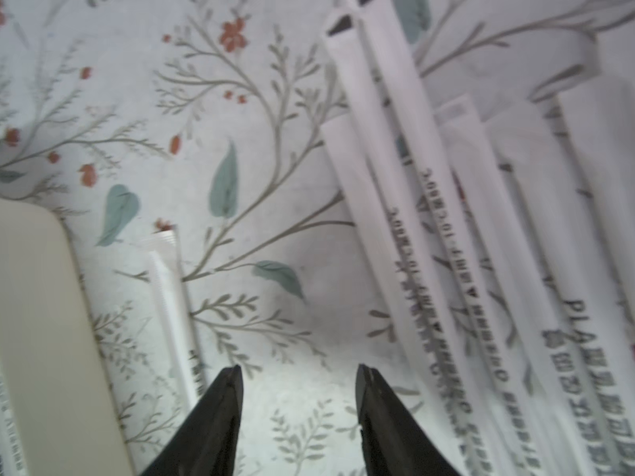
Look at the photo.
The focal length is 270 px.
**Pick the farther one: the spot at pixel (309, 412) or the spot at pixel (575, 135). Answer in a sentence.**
Of the spot at pixel (309, 412) and the spot at pixel (575, 135), the more remote from the camera is the spot at pixel (309, 412).

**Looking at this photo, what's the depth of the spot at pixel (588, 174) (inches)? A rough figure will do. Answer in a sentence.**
From the lens, the spot at pixel (588, 174) is about 4 inches away.

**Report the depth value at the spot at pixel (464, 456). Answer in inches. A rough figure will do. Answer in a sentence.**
The distance from the camera to the spot at pixel (464, 456) is 4 inches.

